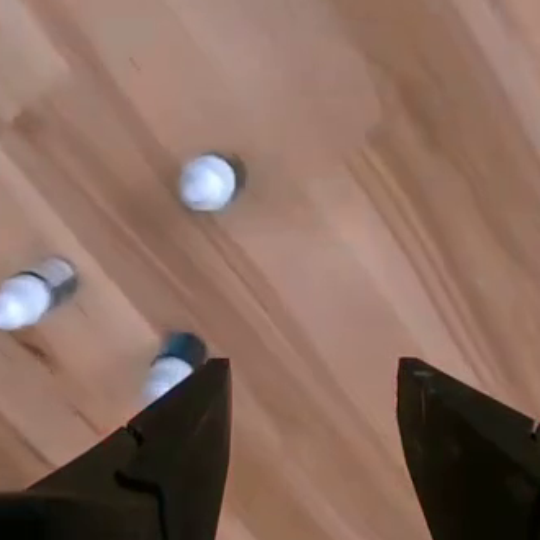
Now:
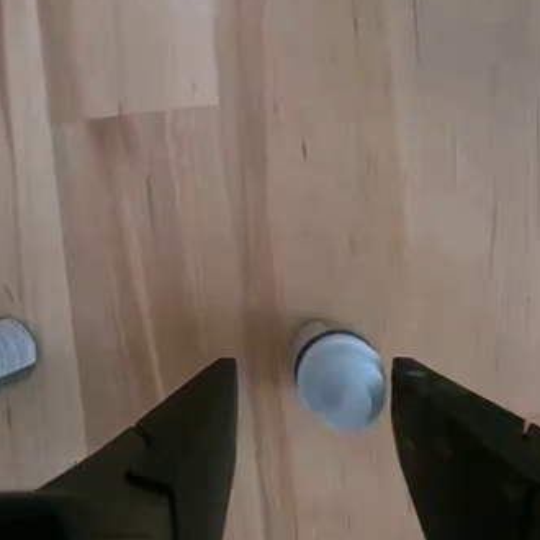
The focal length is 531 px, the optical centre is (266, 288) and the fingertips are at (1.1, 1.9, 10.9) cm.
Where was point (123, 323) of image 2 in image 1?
[105, 224]
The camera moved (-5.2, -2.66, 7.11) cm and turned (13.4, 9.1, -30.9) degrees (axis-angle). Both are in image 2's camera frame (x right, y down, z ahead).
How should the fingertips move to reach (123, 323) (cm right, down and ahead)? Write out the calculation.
In image 1: (105, 224)
Lens distortion: small
Without the rotation = (105, 224) rotated by (-13.4, -9.1, 30.9) degrees = (42, 243)
Shift in x = 42 - 123 = -81 px
Pixels from centre = 42 - 266 = -224 px
Depth = (focal length · move right - pixels from centre · move ahead) / shift = (531 · (-5.2) - (-224) · 7.11) / (-81) = (-2761.2 - (-1592.64)) / (-81) = -1168.56 / (-81) = 14.4 cm
Right of the camera = (x - centre x) · depth / focal length = (123 - 266) · 14.4 / 531 = -3.9 cm
Down from the camera = (y - centre y) · depth / focal length = (323 - 288) · 14.4 / 531 = 0.9 cm
Offset = (right, down, depth) - fingertips = (-3.9, 0.9, 14.4) - (1.1, 1.9, 10.9) = (-5.0, -1.0, 3.5) cm
Would closing now pinch that exact spot? no
